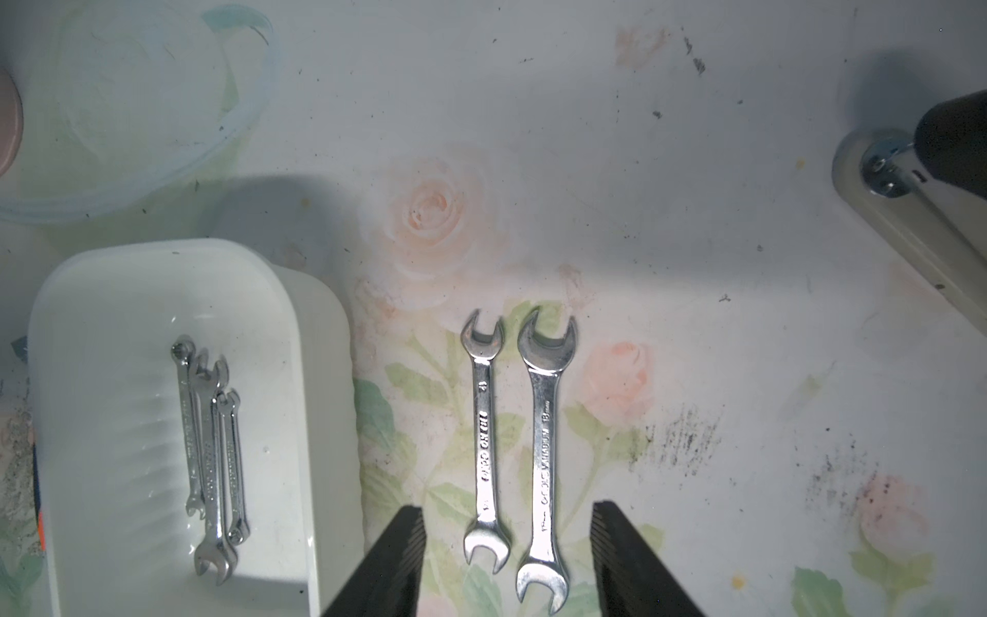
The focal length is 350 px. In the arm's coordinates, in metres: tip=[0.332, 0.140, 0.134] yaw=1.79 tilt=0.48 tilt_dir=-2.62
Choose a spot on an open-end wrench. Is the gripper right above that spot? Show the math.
Open-end wrench: at (227, 401)
Where the gripper would land: (529, 403)
Offset right in the picture ≈ -0.212 m
Offset up in the picture ≈ -0.007 m
Picture right, in the arm's axes = (cos(yaw), sin(yaw)) = (cos(1.79), sin(1.79)) = (-0.217, 0.976)
Picture up, in the arm's axes = (-sin(yaw), cos(yaw)) = (-0.976, -0.217)
Move = offset right · picture right + offset up · picture up = -0.212 · (-0.217, 0.976) + (-0.007) · (-0.976, -0.217) = (0.053, -0.205) m
Target = tip + move = (0.332, 0.140) + (0.053, -0.205) = (0.385, -0.065) m
Length of the move = √(0.053² + (-0.205)²) = 0.212 m
Lined up (within 0.02 m)? 0.212 ≥ 0.02, so no
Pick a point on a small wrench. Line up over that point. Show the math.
Small wrench: at (214, 551)
Where the gripper would land: (529, 403)
Offset right in the picture ≈ -0.224 m
Offset up in the picture ≈ -0.107 m
Picture right, in the arm's axes = (cos(yaw), sin(yaw)) = (cos(1.79), sin(1.79)) = (-0.217, 0.976)
Picture up, in the arm's axes = (-sin(yaw), cos(yaw)) = (-0.976, -0.217)
Move = offset right · picture right + offset up · picture up = -0.224 · (-0.217, 0.976) + (-0.107) · (-0.976, -0.217) = (0.153, -0.195) m
Target = tip + move = (0.332, 0.140) + (0.153, -0.195) = (0.485, -0.055) m
Length of the move = √(0.153² + (-0.195)²) = 0.248 m
Already lined up (within 0.02 m)? 0.248 ≥ 0.02, so no
